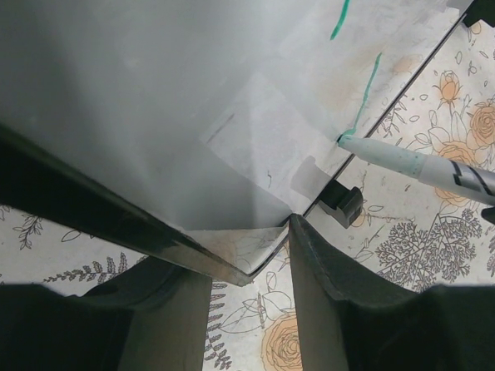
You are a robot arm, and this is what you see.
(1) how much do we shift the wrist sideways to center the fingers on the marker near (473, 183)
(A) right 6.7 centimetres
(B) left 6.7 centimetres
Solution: A
